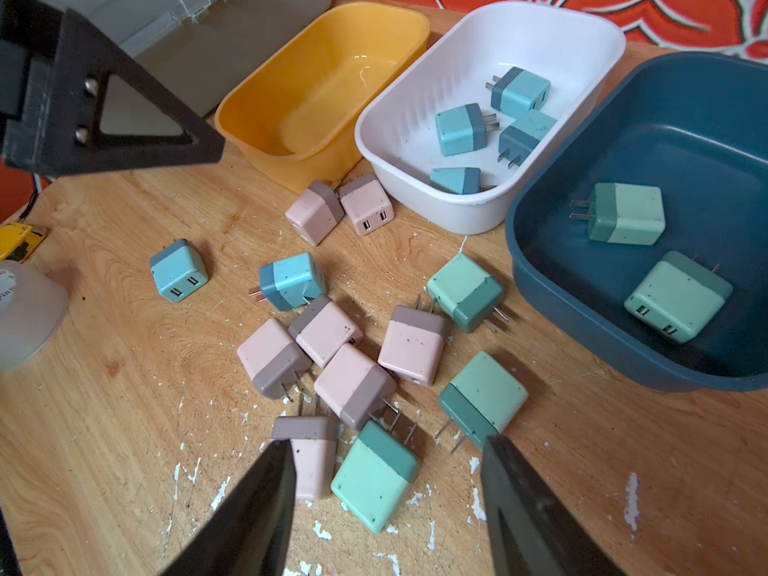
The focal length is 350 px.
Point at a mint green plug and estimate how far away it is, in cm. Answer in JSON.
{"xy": [682, 293], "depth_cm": 22.8}
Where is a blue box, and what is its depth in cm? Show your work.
Position in the image: (176, 264)
Endpoints: (163, 250), (191, 292)
Apparent size = sqrt((191 - 163)**2 + (292 - 250)**2) = 50 px
Actual size ~ 4.9 cm
Distance = focal length * actual size / apparent size = 350 * 4.9 / 50 = 34.3 cm
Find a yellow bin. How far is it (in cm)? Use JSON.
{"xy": [286, 116], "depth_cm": 45.7}
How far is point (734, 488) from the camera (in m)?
0.199
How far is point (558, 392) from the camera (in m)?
0.241
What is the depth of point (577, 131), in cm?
26.3
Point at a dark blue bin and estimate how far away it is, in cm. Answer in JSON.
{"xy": [765, 148], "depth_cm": 28.5}
